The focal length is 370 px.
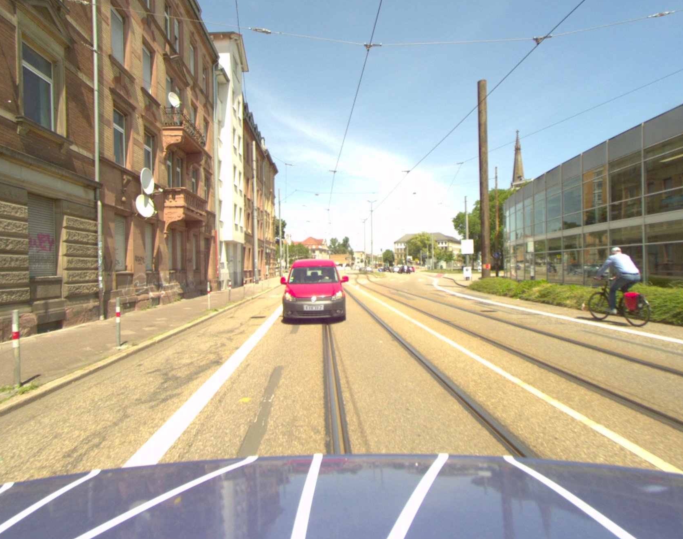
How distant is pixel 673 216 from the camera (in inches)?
584

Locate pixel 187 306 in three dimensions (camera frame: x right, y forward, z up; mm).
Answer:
(-6635, 15355, -1586)

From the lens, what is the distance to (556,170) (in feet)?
75.0

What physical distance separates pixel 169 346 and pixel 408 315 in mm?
7063

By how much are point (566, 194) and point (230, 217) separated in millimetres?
21726

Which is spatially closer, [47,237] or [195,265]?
[47,237]

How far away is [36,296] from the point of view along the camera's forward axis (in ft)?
26.8

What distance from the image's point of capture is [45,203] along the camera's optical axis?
8676 mm

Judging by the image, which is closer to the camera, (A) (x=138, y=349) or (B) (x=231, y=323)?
(A) (x=138, y=349)

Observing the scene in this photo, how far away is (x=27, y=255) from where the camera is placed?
8.16 metres

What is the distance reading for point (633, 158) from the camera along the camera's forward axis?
57.9 ft

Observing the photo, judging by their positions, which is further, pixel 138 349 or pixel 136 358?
pixel 138 349

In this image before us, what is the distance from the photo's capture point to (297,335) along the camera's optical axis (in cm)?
898

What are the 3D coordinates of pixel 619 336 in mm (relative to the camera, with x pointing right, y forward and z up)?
(5865, 8333, -1442)

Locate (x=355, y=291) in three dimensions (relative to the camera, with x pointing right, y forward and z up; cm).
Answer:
(69, 2309, -137)

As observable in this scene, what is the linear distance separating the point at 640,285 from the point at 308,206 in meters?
19.4

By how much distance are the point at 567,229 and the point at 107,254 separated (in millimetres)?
24879

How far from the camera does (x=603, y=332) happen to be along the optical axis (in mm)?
8844

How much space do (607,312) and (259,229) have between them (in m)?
34.5

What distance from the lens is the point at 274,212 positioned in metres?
51.8

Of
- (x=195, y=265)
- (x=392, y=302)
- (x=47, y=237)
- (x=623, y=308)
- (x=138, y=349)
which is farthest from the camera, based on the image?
(x=195, y=265)

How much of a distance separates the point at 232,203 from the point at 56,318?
1718 cm

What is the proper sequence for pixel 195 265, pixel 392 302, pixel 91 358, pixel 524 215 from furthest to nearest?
pixel 524 215 > pixel 195 265 > pixel 392 302 > pixel 91 358
